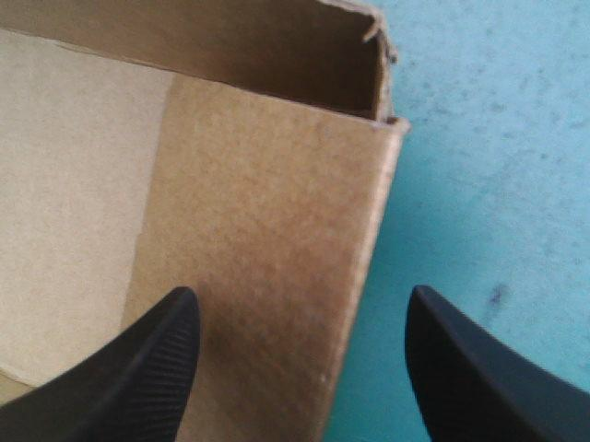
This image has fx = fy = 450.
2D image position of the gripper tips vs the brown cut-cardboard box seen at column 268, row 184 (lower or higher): Lower.
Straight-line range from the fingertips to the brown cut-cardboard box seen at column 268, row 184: 3.8 centimetres.
